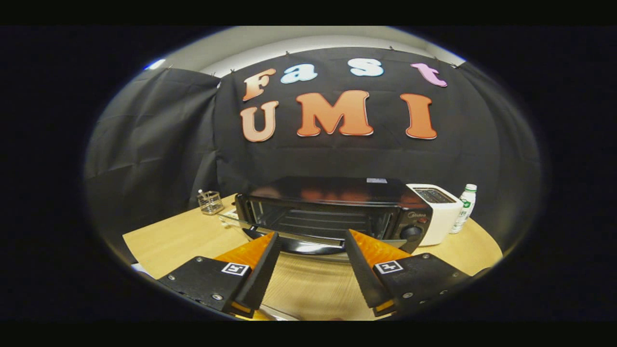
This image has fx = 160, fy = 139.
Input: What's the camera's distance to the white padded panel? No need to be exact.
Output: I'd need a view that shows the white padded panel, and this one doesn't.
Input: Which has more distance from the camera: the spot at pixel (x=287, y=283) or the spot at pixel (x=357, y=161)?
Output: the spot at pixel (x=357, y=161)
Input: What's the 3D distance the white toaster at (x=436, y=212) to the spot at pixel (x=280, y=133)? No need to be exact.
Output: 0.79 meters
